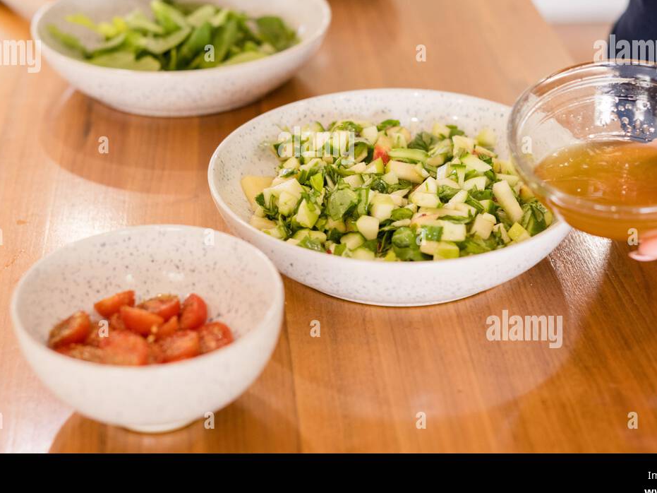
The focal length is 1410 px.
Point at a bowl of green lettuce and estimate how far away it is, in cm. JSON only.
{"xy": [183, 39], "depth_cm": 109.8}
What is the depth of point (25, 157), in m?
1.018
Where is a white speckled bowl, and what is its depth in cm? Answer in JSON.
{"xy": [356, 271], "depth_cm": 81.9}
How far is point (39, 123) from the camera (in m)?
1.069
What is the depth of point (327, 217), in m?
0.872
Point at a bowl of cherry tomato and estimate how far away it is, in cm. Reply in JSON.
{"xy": [150, 323], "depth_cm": 77.7}
